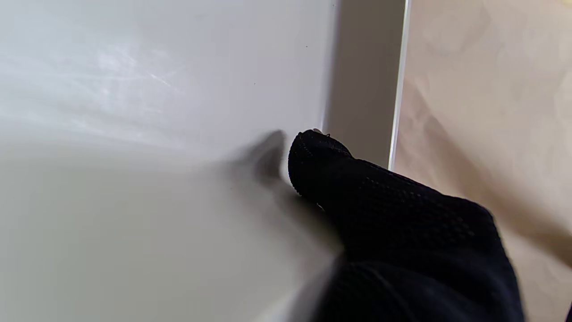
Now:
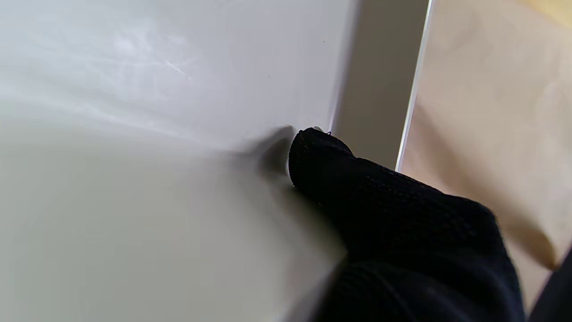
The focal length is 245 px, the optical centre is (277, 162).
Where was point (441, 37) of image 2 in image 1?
[445, 37]
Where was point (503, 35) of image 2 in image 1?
[512, 27]
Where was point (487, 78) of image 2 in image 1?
[500, 77]
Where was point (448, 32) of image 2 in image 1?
[452, 30]
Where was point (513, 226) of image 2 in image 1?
[541, 234]
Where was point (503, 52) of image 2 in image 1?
[514, 46]
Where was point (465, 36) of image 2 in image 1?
[471, 33]
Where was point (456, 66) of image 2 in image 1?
[464, 68]
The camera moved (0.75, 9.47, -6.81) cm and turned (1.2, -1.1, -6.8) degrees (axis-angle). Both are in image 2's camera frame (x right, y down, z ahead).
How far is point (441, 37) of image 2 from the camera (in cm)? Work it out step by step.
Same point in image 1: (445, 37)
Lens distortion: small
Without the rotation = (445, 37) rotated by (-1.2, 1.1, 6.8) degrees = (464, 63)
Parallax in y = 63 - 37 = 26 px
Pixels from centre = 63 - 162 = -99 px
Depth = (focal length * move down - pixels from centre * move ahead) / parallax = (245 * 9.47 - (-99) * (-6.81)) / 26 = (2320.15 - 674.19) / 26 = 1645.96 / 26 = 63.3 cm
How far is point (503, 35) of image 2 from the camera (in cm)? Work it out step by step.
Same point in image 1: (512, 27)
Lens distortion: too large to triangulate
Depth by eye: about 62.9 cm
